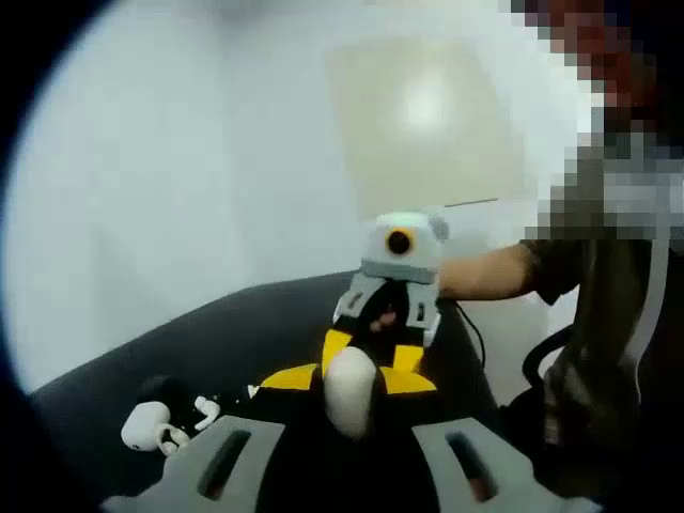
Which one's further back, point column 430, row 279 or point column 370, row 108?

Of point column 430, row 279 and point column 370, row 108, the camera is farther from point column 370, row 108.

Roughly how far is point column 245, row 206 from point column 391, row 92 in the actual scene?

From point column 245, row 206 to point column 391, row 92 it is 0.685 metres.

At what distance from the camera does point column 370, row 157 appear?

Point column 370, row 157 sits 0.668 metres from the camera.

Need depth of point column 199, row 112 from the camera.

Judging by eye, point column 199, row 112 is 0.618 metres from the camera.

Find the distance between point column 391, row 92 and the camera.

Point column 391, row 92 lies at roughly 0.605 metres from the camera.

